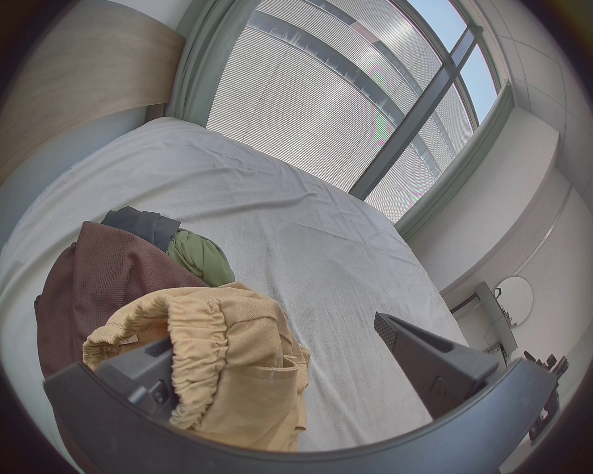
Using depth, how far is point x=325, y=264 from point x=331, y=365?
26 centimeters
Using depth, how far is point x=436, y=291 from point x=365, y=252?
79 centimeters
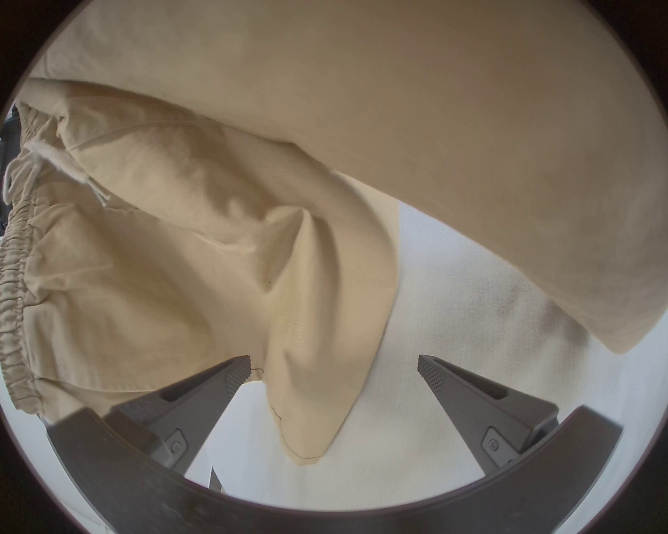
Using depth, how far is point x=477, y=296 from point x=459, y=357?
4 centimeters
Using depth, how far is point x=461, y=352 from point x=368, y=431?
8 centimeters
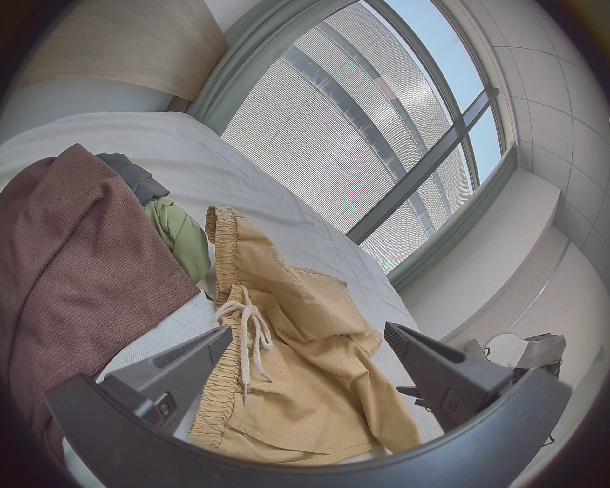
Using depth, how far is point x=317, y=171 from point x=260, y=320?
117 centimeters
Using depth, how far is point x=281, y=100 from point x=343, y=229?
116 centimeters
